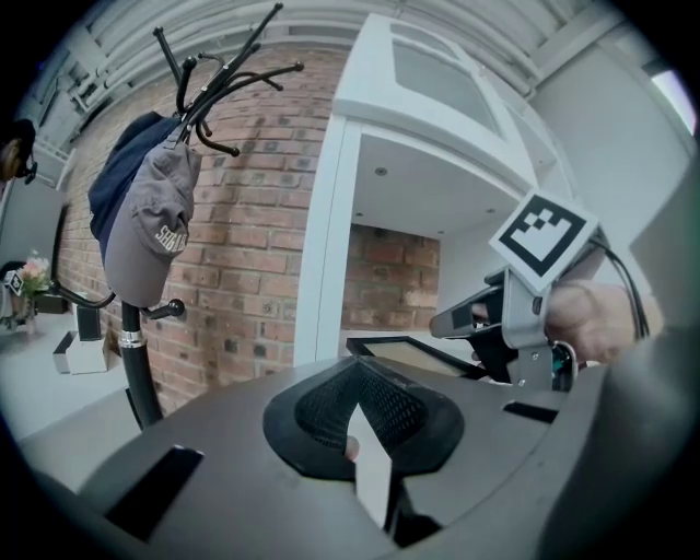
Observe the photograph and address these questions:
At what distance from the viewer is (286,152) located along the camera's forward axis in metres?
0.40

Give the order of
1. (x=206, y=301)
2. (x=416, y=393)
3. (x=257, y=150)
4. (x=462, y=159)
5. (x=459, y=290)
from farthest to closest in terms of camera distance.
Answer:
(x=257, y=150), (x=206, y=301), (x=459, y=290), (x=462, y=159), (x=416, y=393)

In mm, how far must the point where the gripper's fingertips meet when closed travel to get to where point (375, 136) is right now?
182

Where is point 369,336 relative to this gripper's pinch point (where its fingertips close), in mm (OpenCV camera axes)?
(24, 64, 213)

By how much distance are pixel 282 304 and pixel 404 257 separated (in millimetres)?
345

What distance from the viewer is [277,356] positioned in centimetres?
38.2

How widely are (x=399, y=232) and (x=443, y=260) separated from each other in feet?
0.48

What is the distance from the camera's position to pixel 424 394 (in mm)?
60

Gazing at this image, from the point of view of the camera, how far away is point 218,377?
34.9 cm

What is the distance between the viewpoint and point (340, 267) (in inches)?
4.37

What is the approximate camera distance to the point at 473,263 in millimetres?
273

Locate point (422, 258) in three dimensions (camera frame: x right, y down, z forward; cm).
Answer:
(20.1, -5.8, 45.7)

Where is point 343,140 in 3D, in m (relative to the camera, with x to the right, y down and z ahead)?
(-0.008, -0.115, 0.114)

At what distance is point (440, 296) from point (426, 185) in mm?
268

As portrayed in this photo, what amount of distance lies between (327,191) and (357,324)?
362 mm

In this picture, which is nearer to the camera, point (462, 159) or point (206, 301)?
point (462, 159)

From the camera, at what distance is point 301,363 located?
103mm

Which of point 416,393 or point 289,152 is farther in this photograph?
point 289,152

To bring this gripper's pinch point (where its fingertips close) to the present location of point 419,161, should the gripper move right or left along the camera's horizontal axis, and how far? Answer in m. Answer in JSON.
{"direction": "right", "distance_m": 0.060}

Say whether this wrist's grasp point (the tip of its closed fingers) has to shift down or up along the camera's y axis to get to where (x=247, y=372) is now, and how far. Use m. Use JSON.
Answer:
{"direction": "down", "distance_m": 0.201}

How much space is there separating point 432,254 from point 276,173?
0.51 m

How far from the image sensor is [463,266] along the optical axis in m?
0.30

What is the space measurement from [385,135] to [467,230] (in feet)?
0.87

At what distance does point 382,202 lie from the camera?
0.801 ft

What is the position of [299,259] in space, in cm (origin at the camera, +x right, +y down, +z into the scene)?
(-13.6, -4.7, 40.0)

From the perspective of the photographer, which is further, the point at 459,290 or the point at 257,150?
the point at 257,150

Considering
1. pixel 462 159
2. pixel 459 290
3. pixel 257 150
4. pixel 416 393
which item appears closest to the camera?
pixel 416 393
